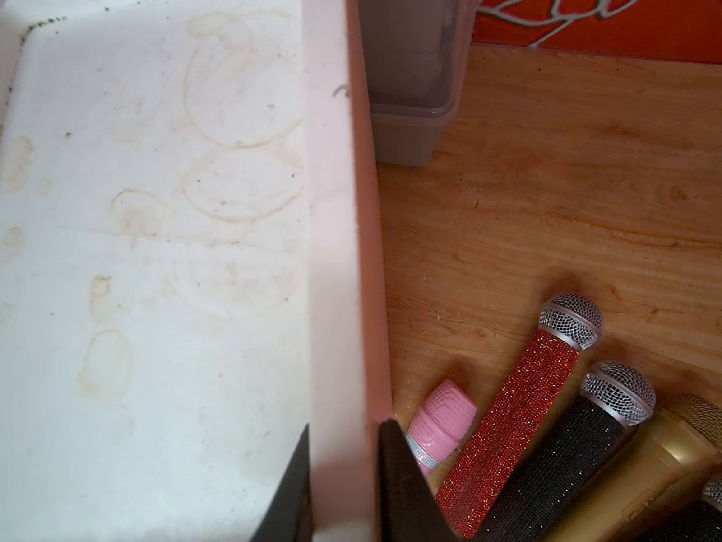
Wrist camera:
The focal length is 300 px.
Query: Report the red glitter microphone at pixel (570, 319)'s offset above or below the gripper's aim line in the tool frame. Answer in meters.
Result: Down by 0.077 meters.
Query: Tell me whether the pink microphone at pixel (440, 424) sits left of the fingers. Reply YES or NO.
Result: NO.
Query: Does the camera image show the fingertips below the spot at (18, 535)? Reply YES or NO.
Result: NO.
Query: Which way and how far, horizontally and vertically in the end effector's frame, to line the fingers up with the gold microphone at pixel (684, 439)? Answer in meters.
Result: Right by 0.279 meters, down by 0.149 meters.
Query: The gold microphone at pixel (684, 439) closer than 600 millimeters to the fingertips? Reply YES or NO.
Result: YES.
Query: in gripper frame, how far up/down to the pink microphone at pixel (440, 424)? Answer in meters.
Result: Down by 0.165 meters.
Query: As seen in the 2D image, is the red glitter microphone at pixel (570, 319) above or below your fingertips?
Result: Above.
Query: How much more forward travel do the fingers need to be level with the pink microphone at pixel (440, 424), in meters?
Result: 0.132 meters.
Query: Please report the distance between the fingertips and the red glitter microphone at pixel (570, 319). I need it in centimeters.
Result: 27.0 centimeters.
